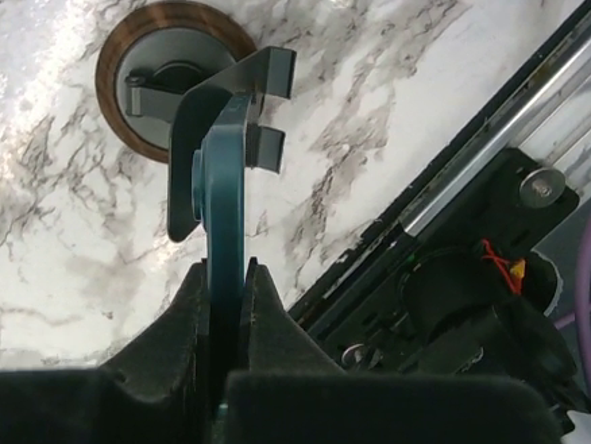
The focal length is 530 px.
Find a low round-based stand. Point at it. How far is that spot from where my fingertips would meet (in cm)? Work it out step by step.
Where the fingertips would meet: pixel (232, 275), depth ~ 14.9 cm
Low round-based stand: pixel (167, 46), depth ~ 27.7 cm
Forward = object depth - fingertip depth = 27.7 - 14.9 = 12.8 cm
Right of the fingertips ~ -3.9 cm
Down from the fingertips ~ -10.3 cm
Total distance = sqrt(forward**2 + right**2 + down**2) = sqrt(12.8**2 + (-3.9)**2 + (-10.3)**2) = 16.9 cm
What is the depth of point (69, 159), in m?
0.320
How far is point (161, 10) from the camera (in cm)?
27.3
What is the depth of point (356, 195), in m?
0.345
